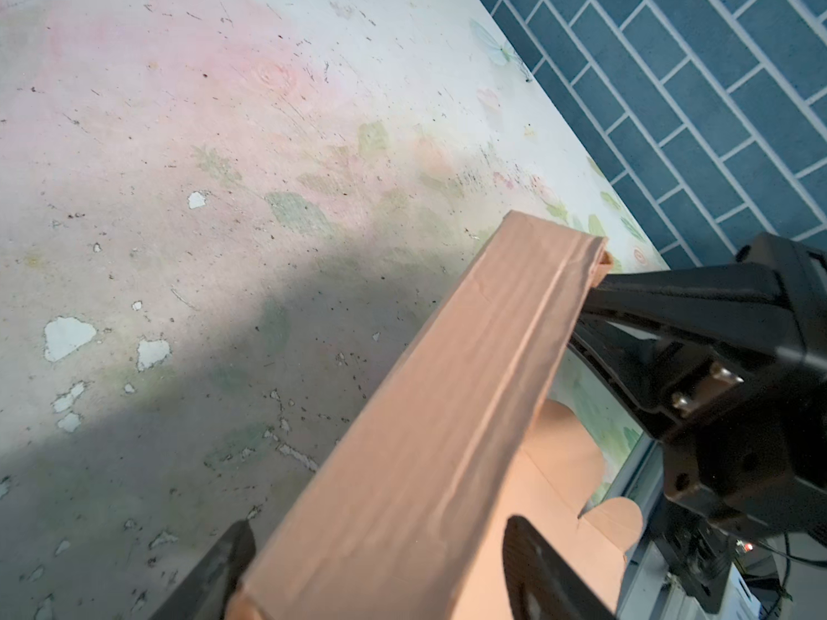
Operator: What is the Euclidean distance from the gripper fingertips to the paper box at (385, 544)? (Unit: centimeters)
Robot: 1.4 centimeters in a straight line.
